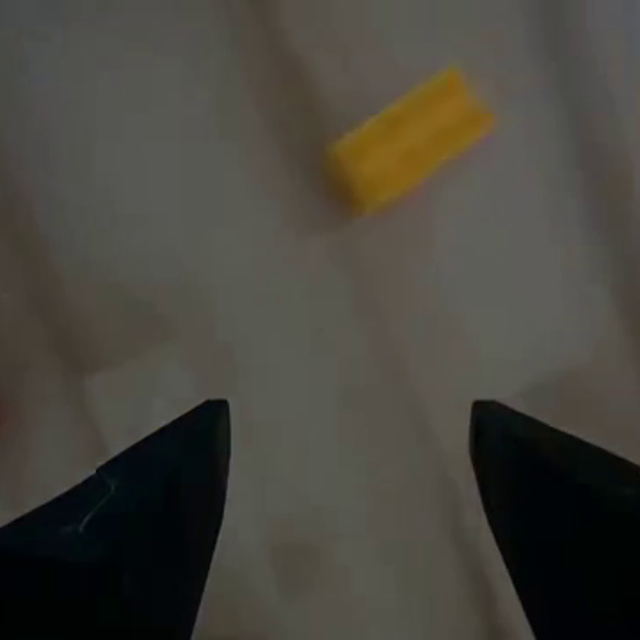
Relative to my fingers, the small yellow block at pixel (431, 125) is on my right.
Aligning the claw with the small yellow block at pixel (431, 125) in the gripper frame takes 4.3 cm to the right and 4.9 cm up.
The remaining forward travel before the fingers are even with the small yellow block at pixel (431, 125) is 15.6 cm.
